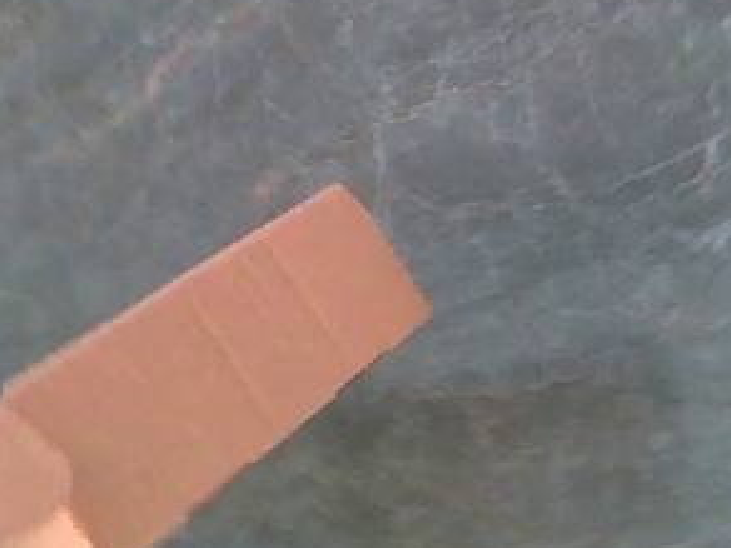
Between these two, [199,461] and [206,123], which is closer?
[199,461]

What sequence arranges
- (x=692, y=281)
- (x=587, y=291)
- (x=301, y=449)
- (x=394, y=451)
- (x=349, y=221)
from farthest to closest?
(x=301, y=449)
(x=394, y=451)
(x=587, y=291)
(x=692, y=281)
(x=349, y=221)

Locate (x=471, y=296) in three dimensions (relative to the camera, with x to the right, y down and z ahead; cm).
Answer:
(3.9, 0.8, 36.2)

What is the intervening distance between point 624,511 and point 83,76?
1.239 ft

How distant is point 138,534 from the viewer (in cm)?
19.7

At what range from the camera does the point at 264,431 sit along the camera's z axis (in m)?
0.22

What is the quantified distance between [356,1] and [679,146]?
0.17 meters

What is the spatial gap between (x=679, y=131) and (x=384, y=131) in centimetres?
12.5

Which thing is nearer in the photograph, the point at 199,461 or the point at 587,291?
the point at 199,461

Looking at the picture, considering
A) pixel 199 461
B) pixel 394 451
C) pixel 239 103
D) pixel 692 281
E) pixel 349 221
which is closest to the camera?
pixel 199 461

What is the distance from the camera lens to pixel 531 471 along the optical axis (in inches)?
13.17

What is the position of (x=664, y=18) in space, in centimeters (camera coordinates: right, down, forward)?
(10.7, -9.1, 34.0)

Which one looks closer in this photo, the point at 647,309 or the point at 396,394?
the point at 647,309

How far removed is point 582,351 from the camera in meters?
0.33

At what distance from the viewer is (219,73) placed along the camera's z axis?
1.556 feet

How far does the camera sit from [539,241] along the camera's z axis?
35.1cm

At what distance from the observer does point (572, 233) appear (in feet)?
1.13

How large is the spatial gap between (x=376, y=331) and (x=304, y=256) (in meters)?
0.03

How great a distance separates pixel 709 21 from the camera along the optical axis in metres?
0.33

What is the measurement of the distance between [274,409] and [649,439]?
144mm

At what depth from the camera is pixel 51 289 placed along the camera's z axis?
0.51 meters

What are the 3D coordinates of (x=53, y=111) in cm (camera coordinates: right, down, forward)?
(-17.7, -9.3, 54.9)

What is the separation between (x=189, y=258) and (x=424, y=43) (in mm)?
148
